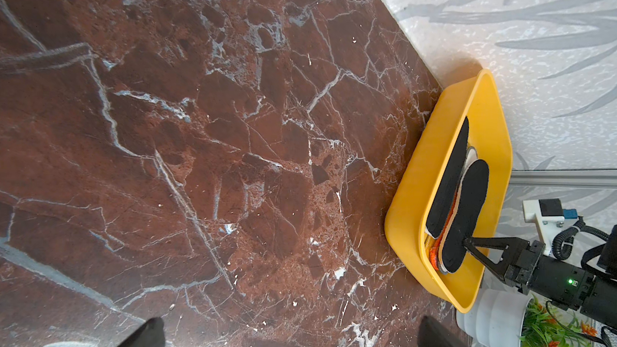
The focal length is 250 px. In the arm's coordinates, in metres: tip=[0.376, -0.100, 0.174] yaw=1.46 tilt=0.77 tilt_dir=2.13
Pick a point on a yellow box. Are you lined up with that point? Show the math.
Yellow box: at (469, 98)
Going straight down, the gripper lands at: (183, 247)
Gap right in the image ≈ 0.402 m
Gap up in the image ≈ 0.175 m
Image right, in the arm's axes = (cos(yaw), sin(yaw)) = (cos(1.46), sin(1.46)) = (0.111, 0.994)
Image up, in the arm's axes = (-sin(yaw), cos(yaw)) = (-0.994, 0.111)
Move = gap right · image right + gap up · image up = 0.402 · (0.111, 0.994) + 0.175 · (-0.994, 0.111) = (-0.129, 0.419) m
Target = tip + move = (0.376, -0.100) + (-0.129, 0.419) = (0.247, 0.319) m
Length of the move = √((-0.129)² + 0.419²) = 0.438 m
Lined up (within 0.02 m)? 0.438 ≥ 0.02, so no
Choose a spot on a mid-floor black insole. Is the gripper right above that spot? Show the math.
Mid-floor black insole: at (437, 216)
Going straight down, the gripper lands at: (183, 247)
Gap right in the image ≈ 0.382 m
Gap up in the image ≈ -0.001 m
Image right, in the arm's axes = (cos(yaw), sin(yaw)) = (cos(1.46), sin(1.46)) = (0.111, 0.994)
Image up, in the arm's axes = (-sin(yaw), cos(yaw)) = (-0.994, 0.111)
Move = gap right · image right + gap up · image up = 0.382 · (0.111, 0.994) + (-0.001) · (-0.994, 0.111) = (0.043, 0.380) m
Target = tip + move = (0.376, -0.100) + (0.043, 0.380) = (0.419, 0.280) m
Length of the move = √(0.043² + 0.380²) = 0.382 m
Lined up (within 0.02 m)? 0.382 ≥ 0.02, so no
